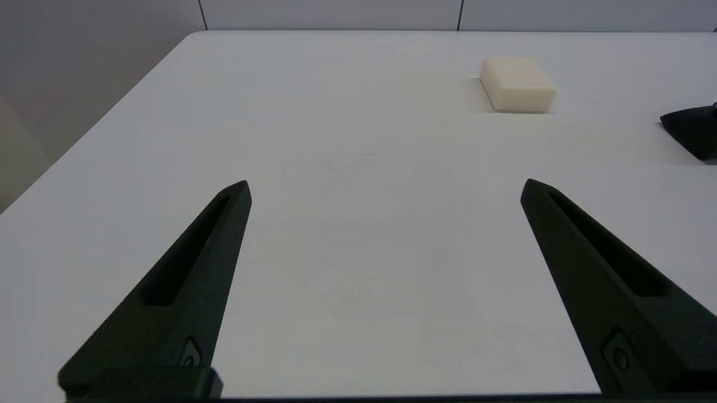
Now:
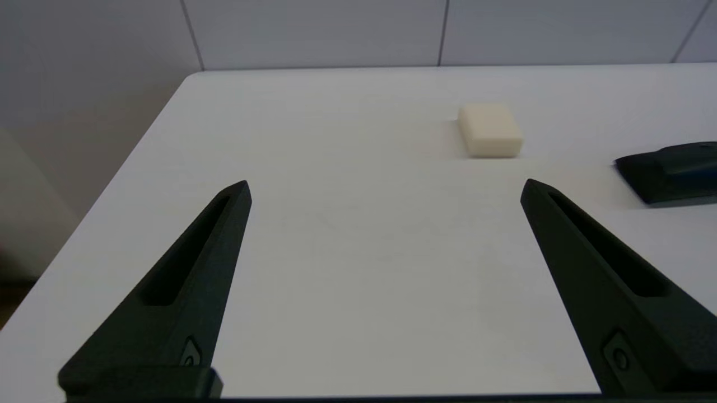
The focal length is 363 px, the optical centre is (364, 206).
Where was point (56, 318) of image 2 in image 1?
[13, 258]
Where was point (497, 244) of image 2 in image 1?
hidden
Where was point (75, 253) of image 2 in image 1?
[46, 192]
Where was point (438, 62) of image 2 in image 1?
[457, 27]
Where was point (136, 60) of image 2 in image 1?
[135, 16]
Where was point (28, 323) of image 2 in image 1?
out of view
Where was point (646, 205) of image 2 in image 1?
[702, 161]
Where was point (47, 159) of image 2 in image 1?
[42, 126]
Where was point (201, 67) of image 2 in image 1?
[204, 26]
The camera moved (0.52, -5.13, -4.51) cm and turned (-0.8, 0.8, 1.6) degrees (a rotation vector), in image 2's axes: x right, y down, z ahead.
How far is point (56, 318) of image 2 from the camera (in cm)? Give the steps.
Match in image 1: (13, 258)
Lens distortion: small
Corrected for the turn = (13, 258) rotated by (0.8, -0.8, -1.6) degrees = (5, 263)
Parallax in y = 263 − 318 = -55 px
Pixels from centre = 263 − 206 = 57 px
Depth = (focal length × move down − pixels from centre × move ahead) ÷ parallax = (363 × (-5.13) − 57 × (-4.51)) ÷ (-55) = (-1862.19 − (-257.07)) ÷ (-55) = -1605.12 ÷ (-55) = 29.2 cm
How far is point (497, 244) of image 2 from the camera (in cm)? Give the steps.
Match in image 1: hidden, so can't triangulate
Depth by eye ≈ 33.5 cm
